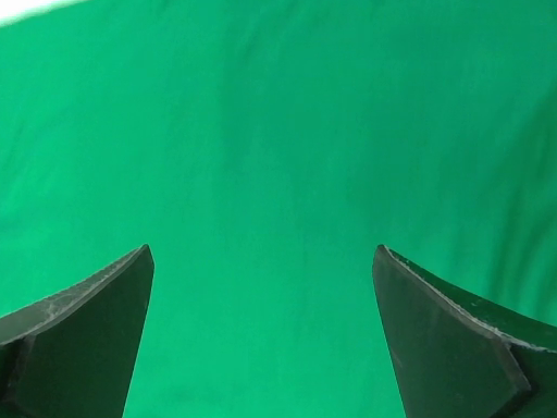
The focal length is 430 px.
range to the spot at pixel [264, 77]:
26.2 centimetres
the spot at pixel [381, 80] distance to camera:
23.9 centimetres
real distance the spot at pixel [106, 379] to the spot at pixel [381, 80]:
20.3 centimetres
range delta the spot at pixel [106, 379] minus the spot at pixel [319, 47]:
-14.4 centimetres
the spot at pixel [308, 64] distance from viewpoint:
25.2 centimetres
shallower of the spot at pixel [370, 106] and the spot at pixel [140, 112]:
the spot at pixel [370, 106]
